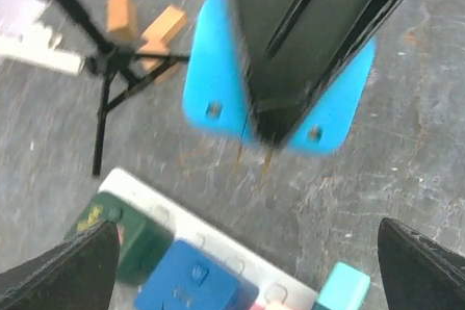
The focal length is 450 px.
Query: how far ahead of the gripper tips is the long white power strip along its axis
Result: Around 7.5 cm.
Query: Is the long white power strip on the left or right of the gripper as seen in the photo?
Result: Right.
